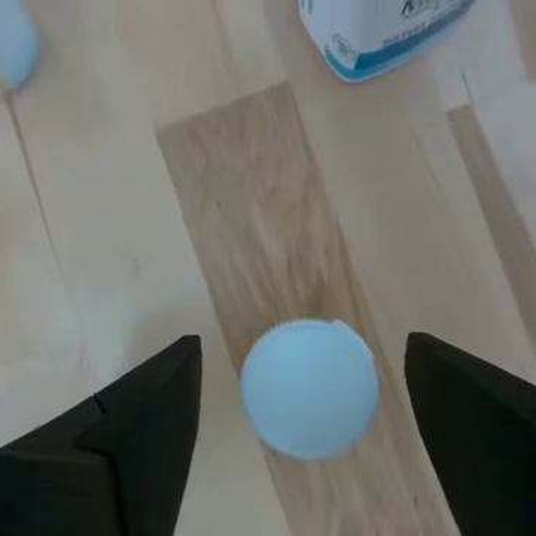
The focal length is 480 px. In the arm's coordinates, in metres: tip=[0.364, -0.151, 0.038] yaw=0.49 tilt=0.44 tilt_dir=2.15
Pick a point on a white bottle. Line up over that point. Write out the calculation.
White bottle: pixel (371, 34)
Spot straight below the gripper: (304, 357)
Gap right in the picture ≈ 0.019 m
Gap up in the picture ≈ 0.083 m
Picture right, in the arm's axes = (cos(yaw), sin(yaw)) = (cos(0.49), sin(0.49)) = (0.882, 0.471)
Picture up, in the arm's axes = (-sin(yaw), cos(yaw)) = (-0.471, 0.882)
Move = gap right × picture right + gap up × picture up = 0.019 × (0.882, 0.471) + 0.083 × (-0.471, 0.882) = (-0.022, 0.082) m
New position = tip + move = (0.364, -0.151) + (-0.022, 0.082) = (0.342, -0.069) m
Distance to move = √((-0.022)² + 0.082²) = 0.085 m
Already lined up (within 0.02 m)? 0.085 ≥ 0.02, so no
